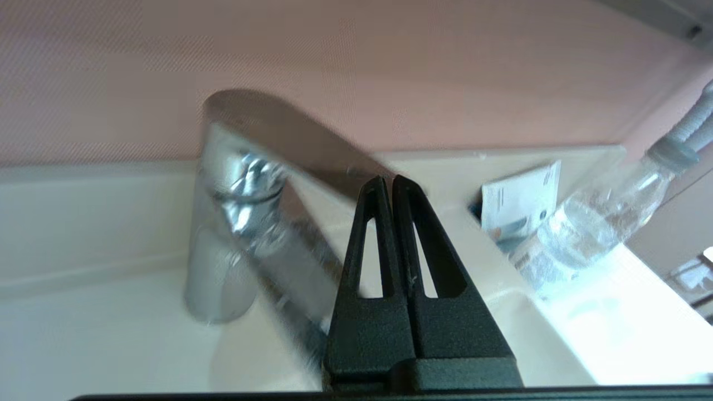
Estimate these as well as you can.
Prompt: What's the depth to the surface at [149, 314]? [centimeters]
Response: 24.8 cm

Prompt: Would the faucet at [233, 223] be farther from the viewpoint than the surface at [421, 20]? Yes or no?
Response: no

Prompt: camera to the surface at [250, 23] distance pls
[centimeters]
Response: 19.3 cm

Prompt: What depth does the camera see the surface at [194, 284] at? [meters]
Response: 0.239 m

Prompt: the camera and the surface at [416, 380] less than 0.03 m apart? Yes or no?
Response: no

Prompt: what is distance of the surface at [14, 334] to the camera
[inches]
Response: 8.4 in

